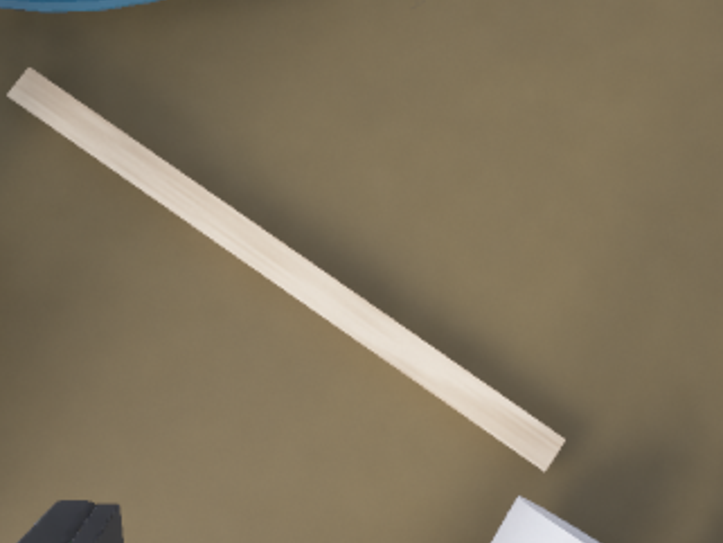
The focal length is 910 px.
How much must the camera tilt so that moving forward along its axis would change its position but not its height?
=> 82°
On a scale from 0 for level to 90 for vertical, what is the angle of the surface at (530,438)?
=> 0°
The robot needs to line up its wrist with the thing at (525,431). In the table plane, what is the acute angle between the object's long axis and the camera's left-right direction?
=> 35°
